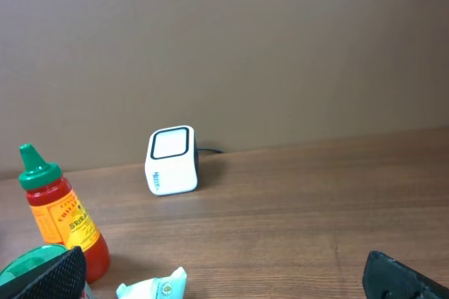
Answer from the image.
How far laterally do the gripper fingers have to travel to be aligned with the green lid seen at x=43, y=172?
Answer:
Left: 0.194m
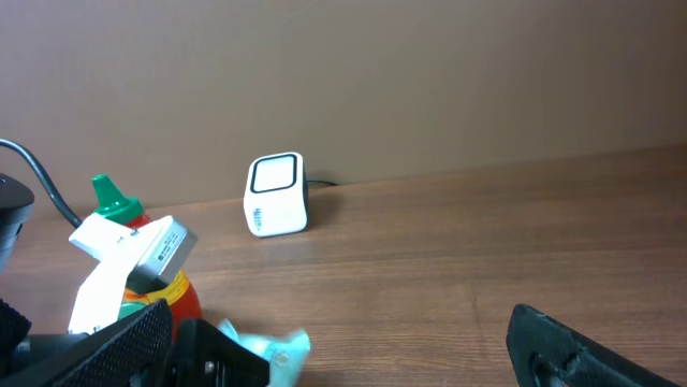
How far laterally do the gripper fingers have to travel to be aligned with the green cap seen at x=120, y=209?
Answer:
Left: 0.194m
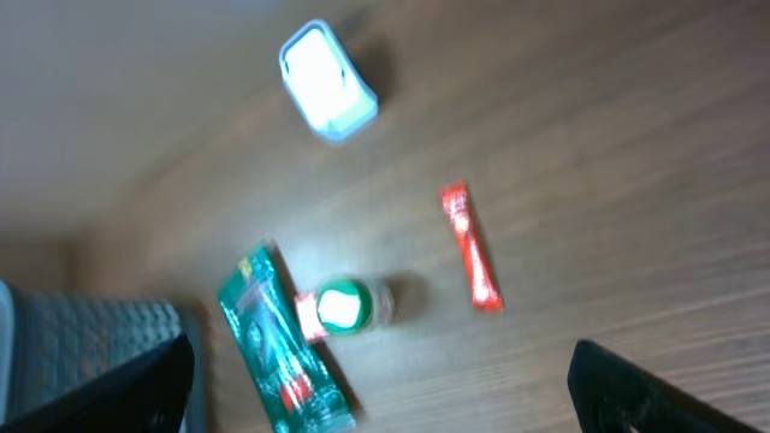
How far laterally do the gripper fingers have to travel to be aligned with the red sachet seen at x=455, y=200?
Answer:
Right: 0.088m
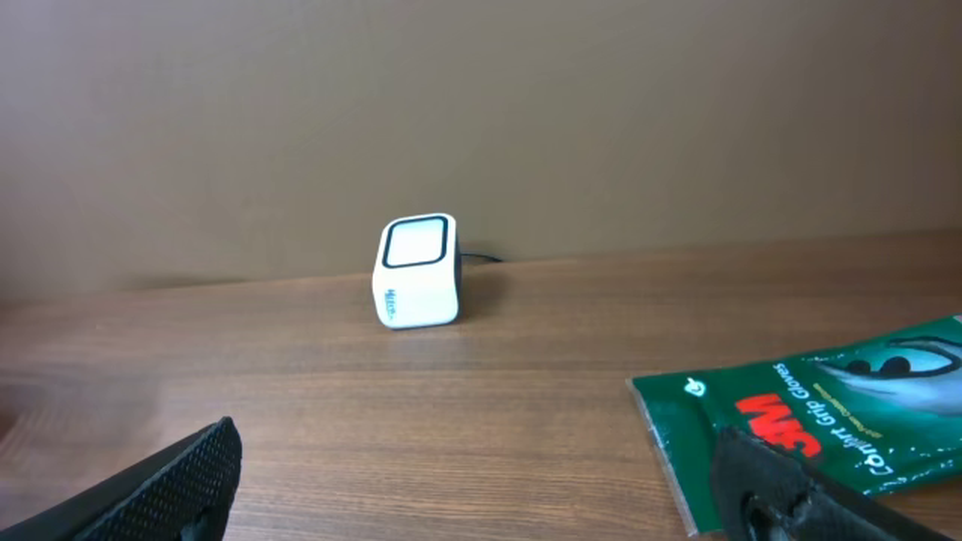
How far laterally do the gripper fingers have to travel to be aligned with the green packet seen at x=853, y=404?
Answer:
Right: 0.239m
